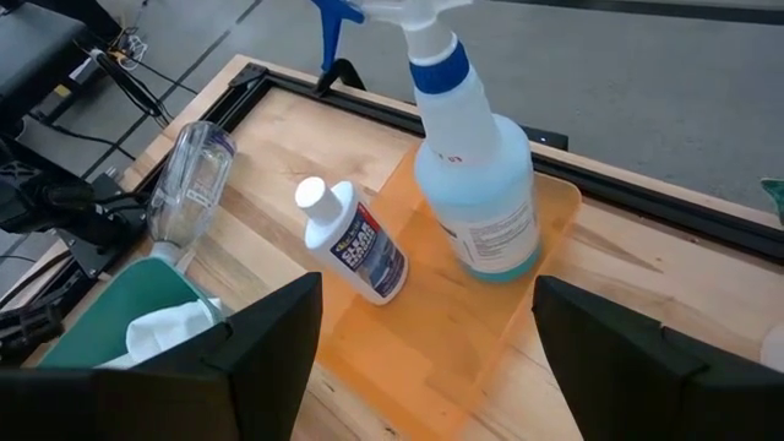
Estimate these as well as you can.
Operator: Can you tell which is nearer the fingertips, the spray bottle near (472, 184) or the orange tray near (429, 355)?
Robot: spray bottle
